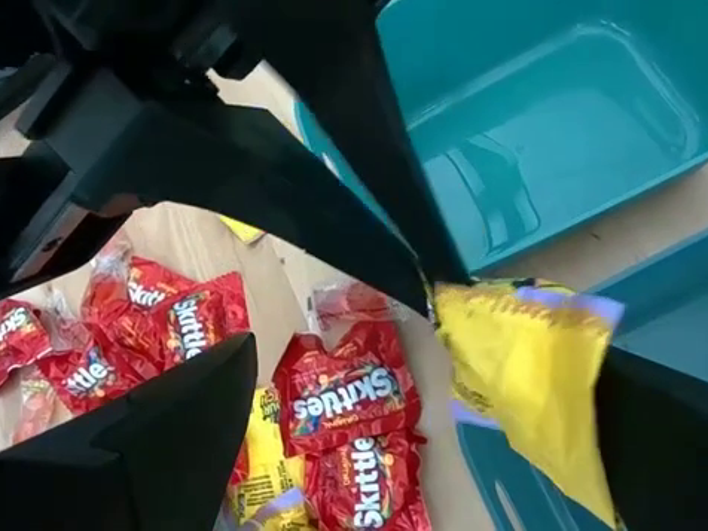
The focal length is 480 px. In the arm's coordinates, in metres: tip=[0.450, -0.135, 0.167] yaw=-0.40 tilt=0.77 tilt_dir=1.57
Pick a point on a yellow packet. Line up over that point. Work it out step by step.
Yellow packet: pixel (527, 336)
Spot straight below the gripper: (495, 399)
Gap right in the picture: about 0.025 m
Gap up in the picture: about 0.000 m
Picture right, in the arm's axes = (cos(yaw), sin(yaw)) = (cos(-0.40), sin(-0.40)) = (0.921, -0.389)
Picture up, in the arm's axes = (-sin(yaw), cos(yaw)) = (0.389, 0.921)
Move = gap right * picture right + gap up * picture up = 0.025 * (0.921, -0.389) + 0.000 * (0.389, 0.921) = (0.023, -0.010) m
New position = tip + move = (0.450, -0.135) + (0.023, -0.010) = (0.473, -0.145) m
Length of the move = sqrt(0.023^2 + (-0.010)^2) = 0.025 m
Already lined up (within 0.02 m)? 0.025 >= 0.02, so no
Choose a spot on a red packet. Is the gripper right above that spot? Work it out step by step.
Red packet: pixel (348, 384)
Spot straight below the gripper: (495, 399)
Gap right in the picture: about -0.074 m
Gap up in the picture: about 0.008 m
Picture right, in the arm's axes = (cos(yaw), sin(yaw)) = (cos(-0.40), sin(-0.40)) = (0.921, -0.389)
Picture up, in the arm's axes = (-sin(yaw), cos(yaw)) = (0.389, 0.921)
Move = gap right * picture right + gap up * picture up = -0.074 * (0.921, -0.389) + 0.008 * (0.389, 0.921) = (-0.065, 0.036) m
New position = tip + move = (0.450, -0.135) + (-0.065, 0.036) = (0.385, -0.099) m
Length of the move = sqrt((-0.065)^2 + 0.036^2) = 0.074 m
Lined up (within 0.02 m)? 0.074 >= 0.02, so no
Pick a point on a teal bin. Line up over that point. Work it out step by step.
Teal bin: pixel (576, 97)
Spot straight below the gripper: (495, 399)
Gap right in the picture: about 0.061 m
Gap up in the picture: about 0.170 m
Picture right, in the arm's axes = (cos(yaw), sin(yaw)) = (cos(-0.40), sin(-0.40)) = (0.921, -0.389)
Picture up, in the arm's axes = (-sin(yaw), cos(yaw)) = (0.389, 0.921)
Move = gap right * picture right + gap up * picture up = 0.061 * (0.921, -0.389) + 0.170 * (0.389, 0.921) = (0.122, 0.133) m
New position = tip + move = (0.450, -0.135) + (0.122, 0.133) = (0.572, -0.002) m
Length of the move = sqrt(0.122^2 + 0.133^2) = 0.180 m
Already lined up (within 0.02 m)? 0.180 >= 0.02, so no
